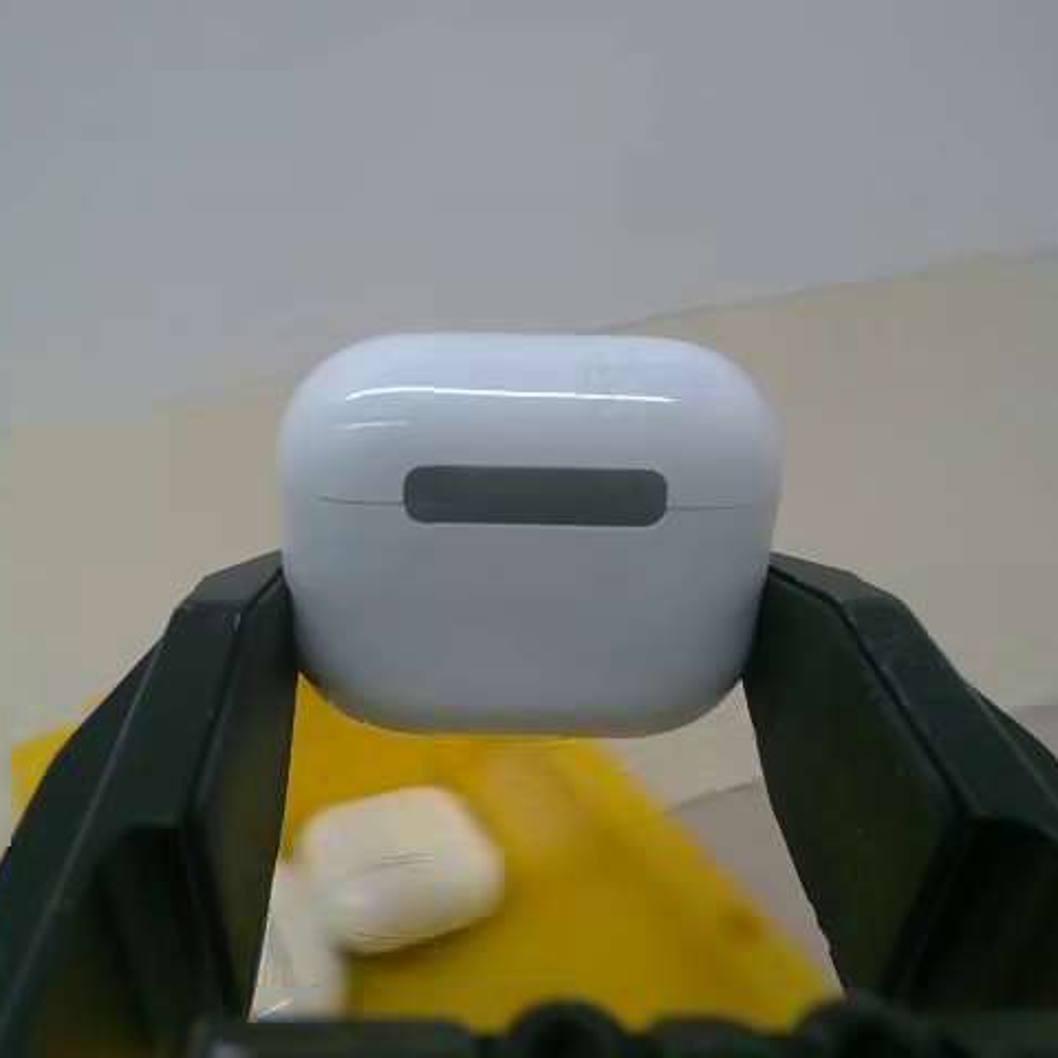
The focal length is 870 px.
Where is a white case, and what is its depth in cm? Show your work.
Location: (530, 516)
Edges: (285, 535), (770, 535)
Size in the image = 770 - 285 = 485 px
Actual size ~ 4.7 cm
Distance = focal length * actual size / size in the image = 870 * 4.7 / 485 = 8.4 cm
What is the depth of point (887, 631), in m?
0.07
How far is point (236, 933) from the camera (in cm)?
6.8
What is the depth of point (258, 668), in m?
0.08
